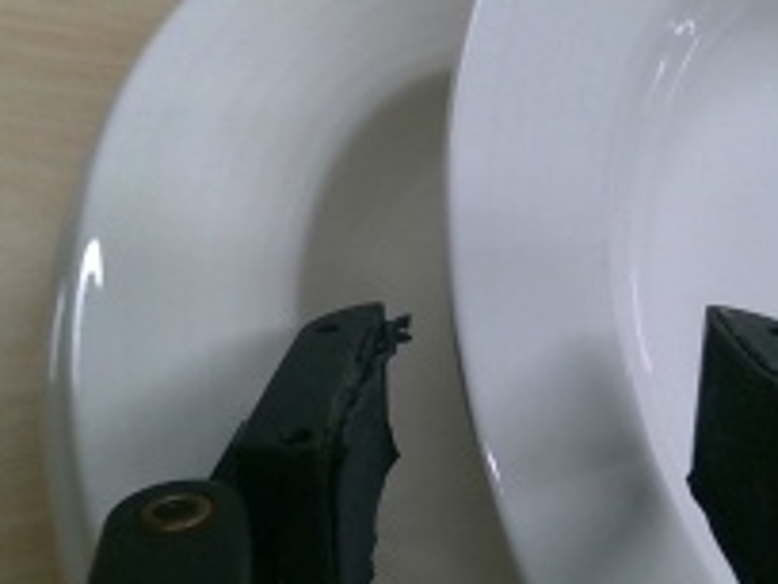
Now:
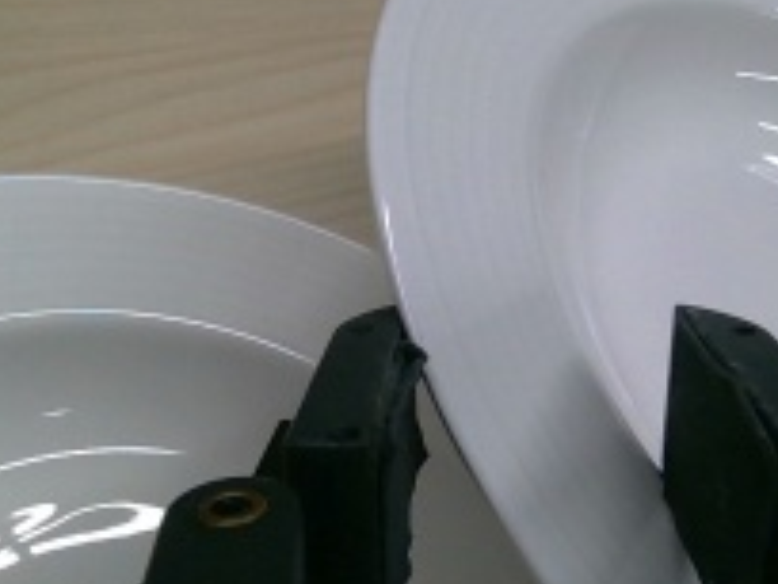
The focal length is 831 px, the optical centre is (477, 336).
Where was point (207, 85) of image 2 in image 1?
out of view
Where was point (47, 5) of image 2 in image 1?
out of view
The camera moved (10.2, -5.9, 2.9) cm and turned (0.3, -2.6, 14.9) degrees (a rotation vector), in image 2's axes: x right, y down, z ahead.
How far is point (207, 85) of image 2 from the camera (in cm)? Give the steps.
Match in image 1: out of view, so can't triangulate
Depth ≈ 25.8 cm
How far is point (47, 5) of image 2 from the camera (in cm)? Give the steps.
Match in image 1: out of view, so can't triangulate
Depth ≈ 25.1 cm
